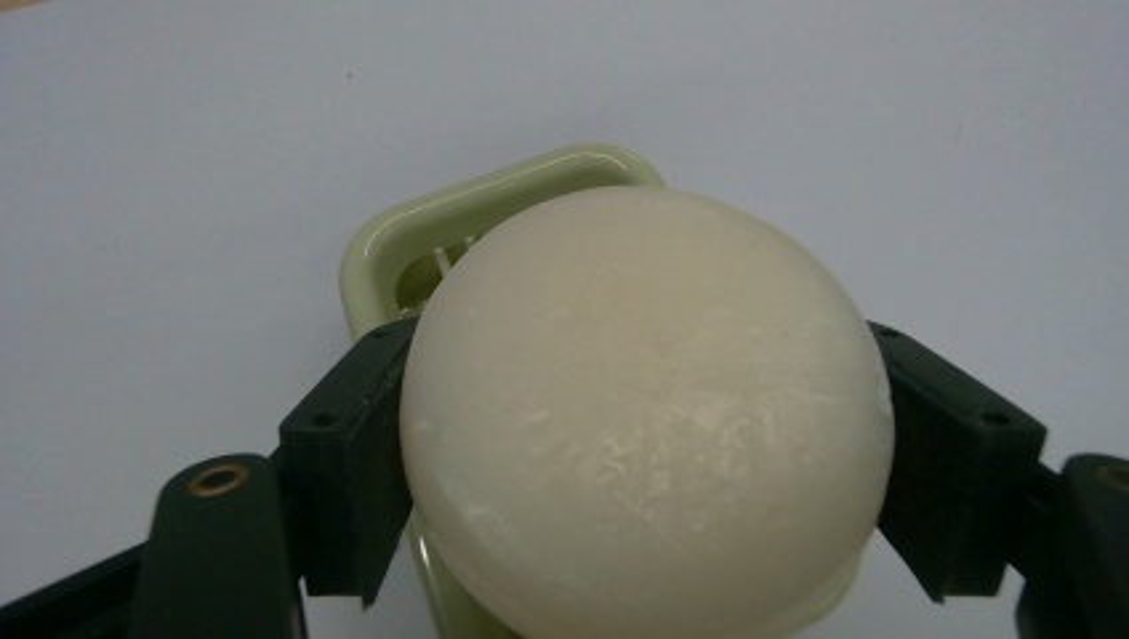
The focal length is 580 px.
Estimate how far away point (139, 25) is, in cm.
22.6
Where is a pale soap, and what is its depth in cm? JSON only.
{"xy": [645, 411], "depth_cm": 6.7}
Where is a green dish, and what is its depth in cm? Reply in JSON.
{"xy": [400, 246], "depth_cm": 14.6}
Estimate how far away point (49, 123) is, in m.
0.206
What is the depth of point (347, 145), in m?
0.198
